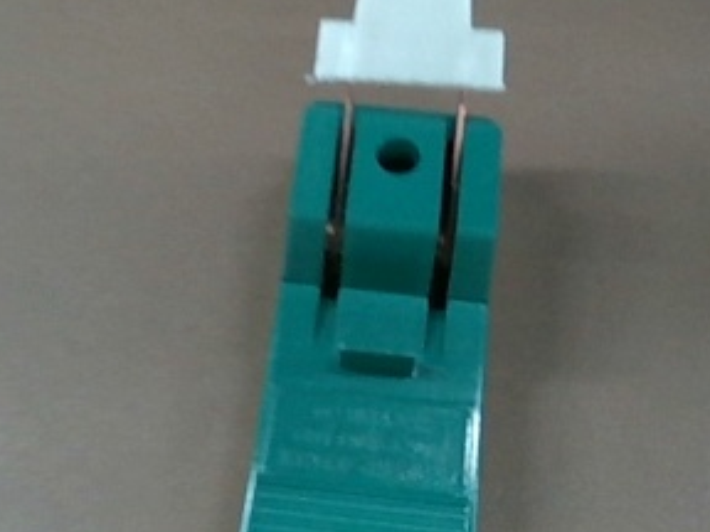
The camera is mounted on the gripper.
How far apart are point (336, 348) and point (555, 173) in real space, point to point?
9.0 centimetres.
which one closer to camera, point (555, 173) or point (444, 35)?
Point (444, 35).
Of point (198, 277) and point (336, 348), which sits deeper in the scene?
Point (198, 277).
How far is point (242, 466) from point (198, 277)?
4.8 centimetres.
How much distance separates the camera from point (597, 55)?
26.4 centimetres.
Find the distance between point (242, 466) and the camera.
21.0 centimetres.
How far apart are point (597, 55) and point (30, 397) in real space, point to point?
17.3 centimetres.
